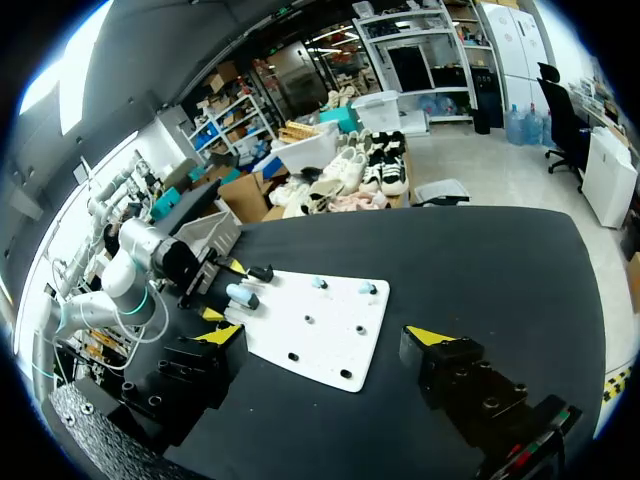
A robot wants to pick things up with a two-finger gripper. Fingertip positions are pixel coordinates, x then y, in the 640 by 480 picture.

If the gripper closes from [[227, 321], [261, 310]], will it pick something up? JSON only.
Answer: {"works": false, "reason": "slips"}

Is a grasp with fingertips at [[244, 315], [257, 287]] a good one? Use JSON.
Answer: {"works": true}

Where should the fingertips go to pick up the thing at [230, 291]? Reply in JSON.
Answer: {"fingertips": [[240, 311], [252, 289]]}

